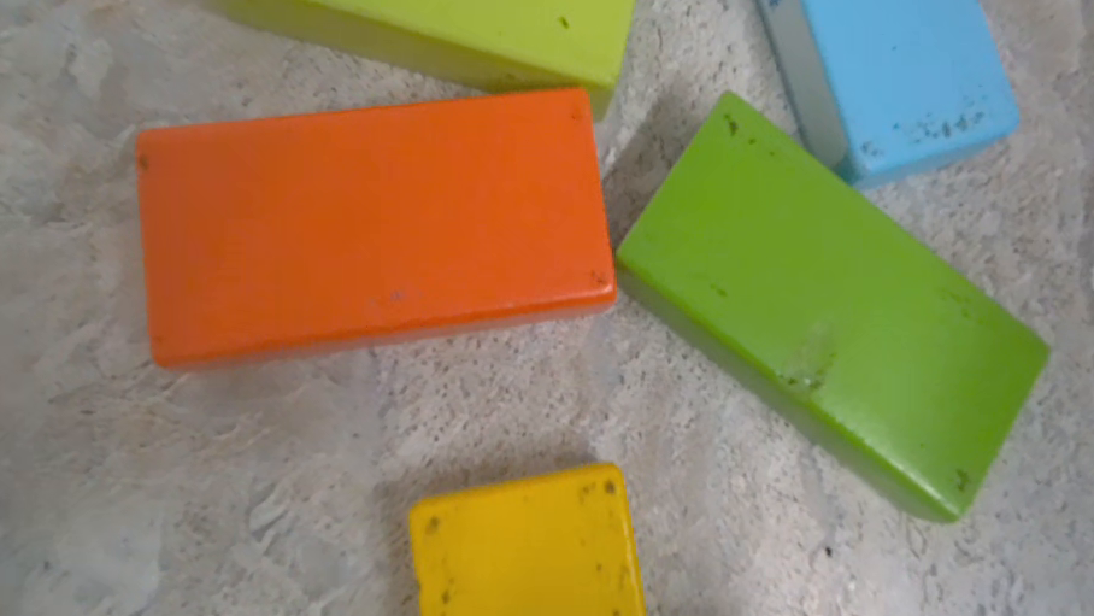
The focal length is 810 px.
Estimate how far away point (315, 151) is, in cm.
10.2
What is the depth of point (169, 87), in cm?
11.3
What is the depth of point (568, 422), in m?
0.114
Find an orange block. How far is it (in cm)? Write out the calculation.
Pixel: (370, 228)
Endpoints: (142, 251), (603, 205)
Span in the image = sqrt((603 - 142)**2 + (251 - 205)**2) = 463 px
Physical span ~ 5.6 cm
Distance from the camera = focal length * physical span / span in the image = 810 * 5.6 / 463 = 9.8 cm
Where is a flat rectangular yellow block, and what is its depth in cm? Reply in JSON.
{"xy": [545, 614], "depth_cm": 9.9}
